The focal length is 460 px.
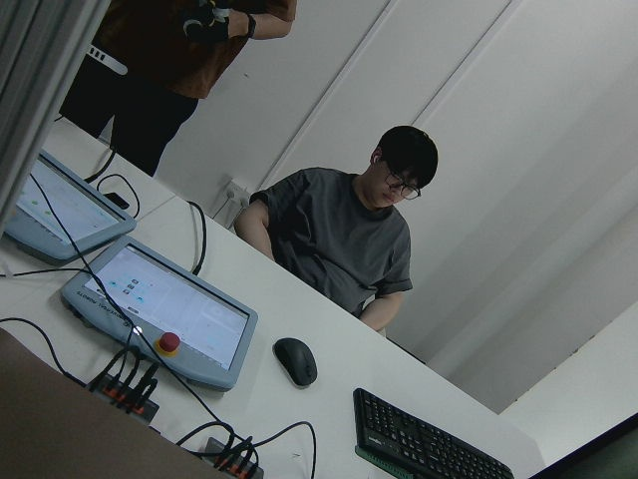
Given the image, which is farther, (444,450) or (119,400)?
(444,450)

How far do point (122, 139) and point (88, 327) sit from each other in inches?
37.36

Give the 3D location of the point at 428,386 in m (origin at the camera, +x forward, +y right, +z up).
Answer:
(1.164, 0.272, -0.375)

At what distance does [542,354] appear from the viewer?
1965 millimetres

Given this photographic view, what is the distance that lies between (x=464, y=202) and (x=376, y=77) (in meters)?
0.754

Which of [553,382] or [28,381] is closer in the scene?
[28,381]

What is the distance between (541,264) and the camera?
210.3 cm

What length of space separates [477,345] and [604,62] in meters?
1.422

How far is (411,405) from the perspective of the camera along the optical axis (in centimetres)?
104.7

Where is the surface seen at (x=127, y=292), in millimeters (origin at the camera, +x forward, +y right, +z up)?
(746, -313, -89)

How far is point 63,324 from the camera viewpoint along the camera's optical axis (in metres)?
0.661

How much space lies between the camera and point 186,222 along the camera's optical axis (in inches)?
42.24

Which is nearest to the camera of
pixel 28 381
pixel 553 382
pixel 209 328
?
pixel 28 381

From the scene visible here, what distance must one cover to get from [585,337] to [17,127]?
2.025 meters

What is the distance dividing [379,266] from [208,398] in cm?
87.9

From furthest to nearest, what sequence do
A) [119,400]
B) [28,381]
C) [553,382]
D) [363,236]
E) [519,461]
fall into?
[553,382] > [363,236] > [519,461] > [119,400] > [28,381]

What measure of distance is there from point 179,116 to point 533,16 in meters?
1.578

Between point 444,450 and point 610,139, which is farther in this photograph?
point 610,139

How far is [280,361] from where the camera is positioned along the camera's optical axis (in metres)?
0.890

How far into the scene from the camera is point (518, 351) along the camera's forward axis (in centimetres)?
208.0

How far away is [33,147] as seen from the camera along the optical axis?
38.5cm

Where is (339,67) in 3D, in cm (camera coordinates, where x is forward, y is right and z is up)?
(214.6, 8.9, 79.4)

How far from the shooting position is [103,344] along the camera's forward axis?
67.3 centimetres
